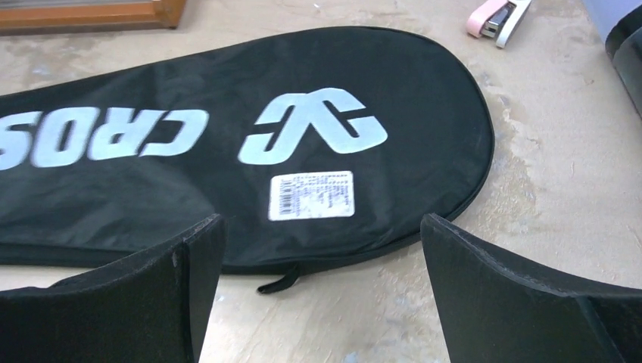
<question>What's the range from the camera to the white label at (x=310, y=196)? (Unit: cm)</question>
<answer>23.2 centimetres</answer>
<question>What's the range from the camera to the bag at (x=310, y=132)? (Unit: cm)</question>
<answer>25.3 centimetres</answer>
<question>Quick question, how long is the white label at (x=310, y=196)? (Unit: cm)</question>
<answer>6.0 centimetres</answer>
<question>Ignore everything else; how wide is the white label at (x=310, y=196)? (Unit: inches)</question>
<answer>1.3 inches</answer>
